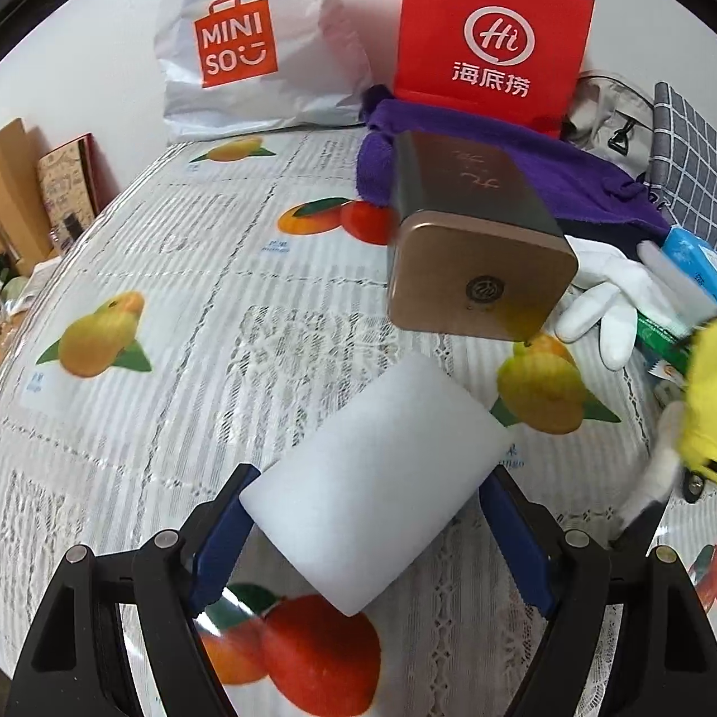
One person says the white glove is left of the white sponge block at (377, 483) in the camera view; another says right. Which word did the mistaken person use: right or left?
left

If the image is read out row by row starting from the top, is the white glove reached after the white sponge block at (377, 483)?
no

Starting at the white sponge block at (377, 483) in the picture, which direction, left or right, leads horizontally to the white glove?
right

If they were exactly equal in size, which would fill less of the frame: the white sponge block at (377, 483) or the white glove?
the white glove

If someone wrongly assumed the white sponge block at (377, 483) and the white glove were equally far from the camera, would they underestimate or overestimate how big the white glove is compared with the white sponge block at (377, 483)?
underestimate

